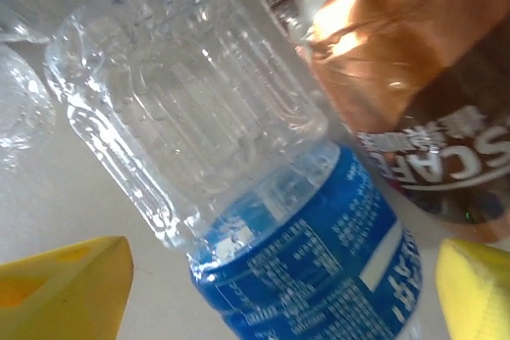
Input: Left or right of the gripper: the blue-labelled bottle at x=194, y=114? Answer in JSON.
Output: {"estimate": "left"}
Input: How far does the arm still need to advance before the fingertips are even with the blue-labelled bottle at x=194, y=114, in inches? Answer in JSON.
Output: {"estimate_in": 1.0}
